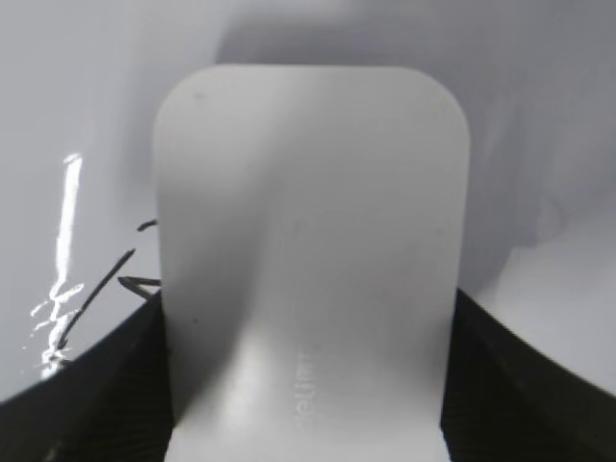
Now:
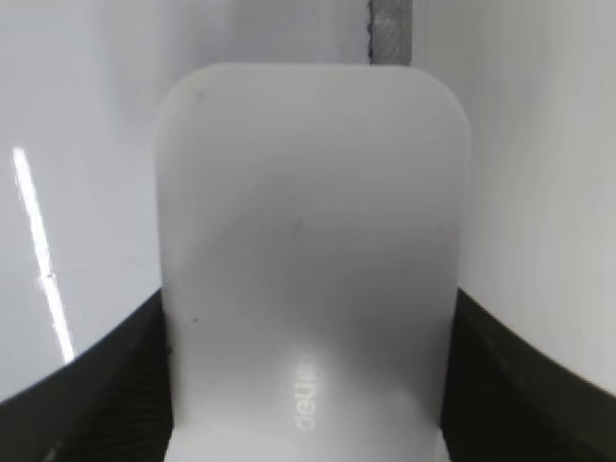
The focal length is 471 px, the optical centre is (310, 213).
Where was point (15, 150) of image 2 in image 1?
out of view
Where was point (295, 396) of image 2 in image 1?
moved
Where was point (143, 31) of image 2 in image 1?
out of view
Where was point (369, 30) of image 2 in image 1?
out of view
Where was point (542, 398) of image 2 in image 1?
on the gripper
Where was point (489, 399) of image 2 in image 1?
on the gripper
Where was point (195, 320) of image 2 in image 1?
moved
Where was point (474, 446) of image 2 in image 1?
on the gripper
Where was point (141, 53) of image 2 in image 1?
out of view
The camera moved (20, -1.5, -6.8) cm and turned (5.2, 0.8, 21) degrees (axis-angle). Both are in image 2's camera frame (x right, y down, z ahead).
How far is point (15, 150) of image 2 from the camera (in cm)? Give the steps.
Match in image 1: out of view, so can't triangulate
Estimated depth: about 17.7 cm
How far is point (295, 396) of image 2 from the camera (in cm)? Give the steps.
Match in image 1: it moved, so can't triangulate
Estimated depth: about 10.6 cm
